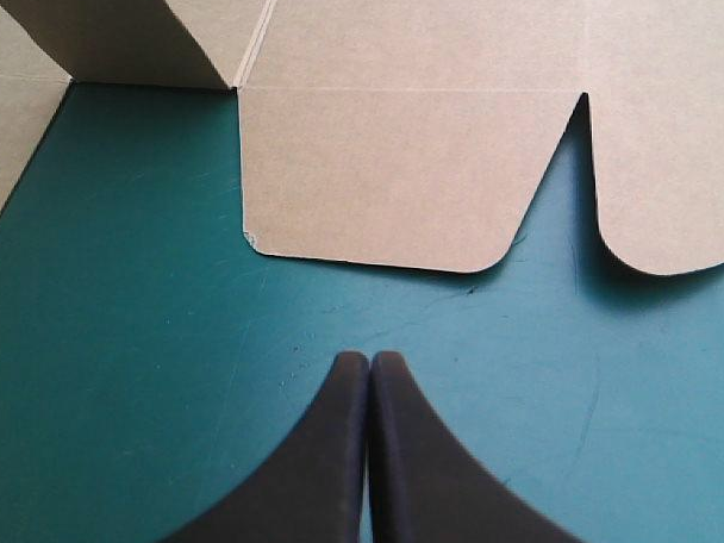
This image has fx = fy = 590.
**between the spot at column 404, row 395 and the spot at column 253, row 87 which is further from camera**
The spot at column 253, row 87

**From where this photo was taken, how far away is the spot at column 398, row 393, in cm? Round it.**
10 cm

**The spot at column 41, row 453 or the spot at column 407, row 480, farther from camera?**
The spot at column 41, row 453

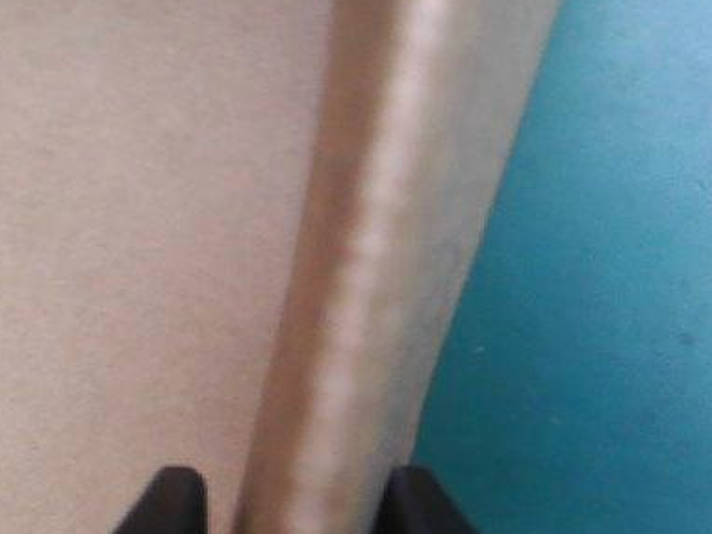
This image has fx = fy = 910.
**From where this photo was taken, how far away is the spot at column 106, row 241, in cm? Round it.**
16 cm

